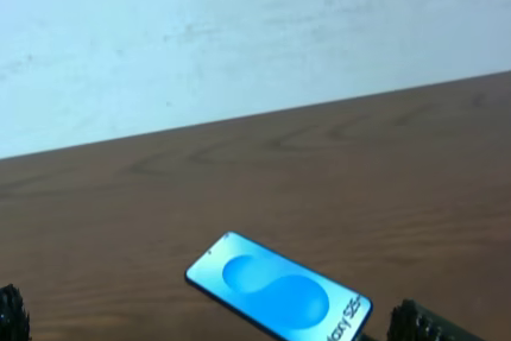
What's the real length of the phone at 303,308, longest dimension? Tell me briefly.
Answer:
Looks like 15.3cm.
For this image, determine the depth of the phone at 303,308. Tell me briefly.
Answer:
Estimated at 32.1cm.
